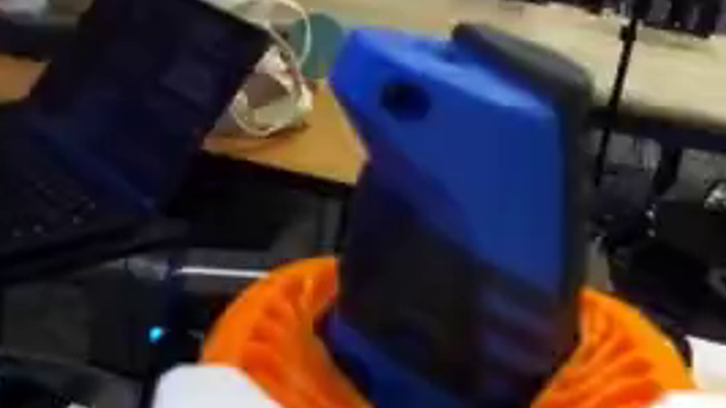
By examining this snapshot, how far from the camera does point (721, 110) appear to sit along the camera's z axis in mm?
2040

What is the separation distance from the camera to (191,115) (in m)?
0.930

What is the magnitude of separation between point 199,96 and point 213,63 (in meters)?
0.034

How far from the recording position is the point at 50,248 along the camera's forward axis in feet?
2.772

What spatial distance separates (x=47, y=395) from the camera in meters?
0.383

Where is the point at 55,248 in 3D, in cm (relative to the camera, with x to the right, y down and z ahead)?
(-25.4, 3.7, 84.6)

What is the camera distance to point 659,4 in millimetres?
2721

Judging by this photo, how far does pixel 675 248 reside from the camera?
95.12 inches

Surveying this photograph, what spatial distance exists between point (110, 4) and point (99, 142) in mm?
169

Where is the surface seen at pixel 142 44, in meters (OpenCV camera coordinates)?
(-0.217, -0.158, 1.008)

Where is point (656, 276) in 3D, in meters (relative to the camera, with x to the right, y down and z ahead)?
(0.734, 0.180, 2.441)

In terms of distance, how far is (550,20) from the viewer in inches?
96.87

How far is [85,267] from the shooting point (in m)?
0.860

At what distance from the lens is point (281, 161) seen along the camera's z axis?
1360 millimetres
